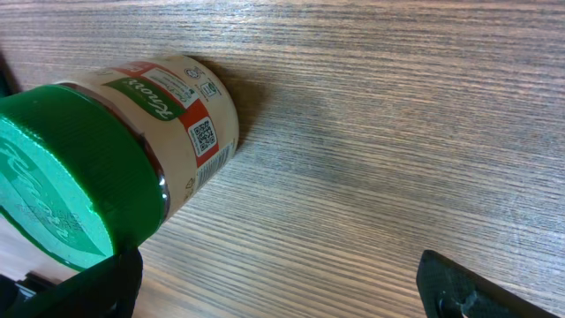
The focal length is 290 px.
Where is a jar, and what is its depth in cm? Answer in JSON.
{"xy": [118, 136], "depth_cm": 8.8}
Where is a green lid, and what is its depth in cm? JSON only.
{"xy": [81, 199], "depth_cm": 8.1}
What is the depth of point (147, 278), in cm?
28.4
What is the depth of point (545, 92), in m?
0.097
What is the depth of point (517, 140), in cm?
10.7
